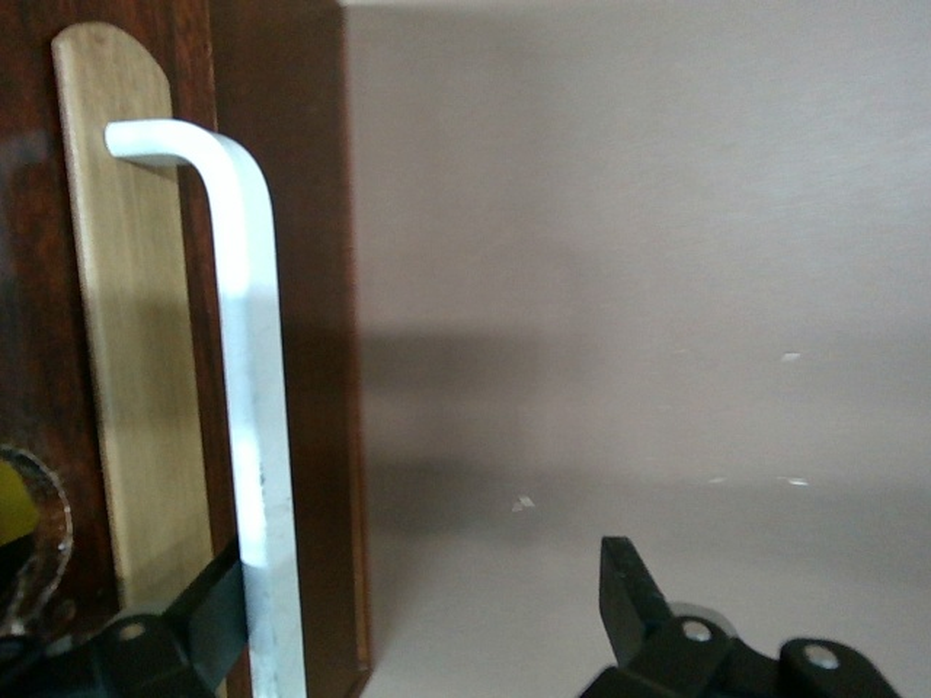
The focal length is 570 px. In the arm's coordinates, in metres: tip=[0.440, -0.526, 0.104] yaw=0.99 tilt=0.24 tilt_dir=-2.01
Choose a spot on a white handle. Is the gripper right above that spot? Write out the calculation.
White handle: pixel (153, 141)
Where the gripper would land: (504, 454)
Gap right in the image ≈ -0.050 m
Gap up in the image ≈ 0.114 m
Image right, in the arm's axes = (cos(yaw), sin(yaw)) = (cos(0.99), sin(0.99)) = (0.549, 0.836)
Image up, in the arm's axes = (-sin(yaw), cos(yaw)) = (-0.836, 0.549)
Move = gap right · image right + gap up · image up = -0.050 · (0.549, 0.836) + 0.114 · (-0.836, 0.549) = (-0.123, 0.021) m
Target = tip + move = (0.440, -0.526) + (-0.123, 0.021) = (0.317, -0.505) m
Distance to move = √((-0.123)² + 0.021²) = 0.125 m
Lined up (within 0.02 m)? 0.125 ≥ 0.02, so no
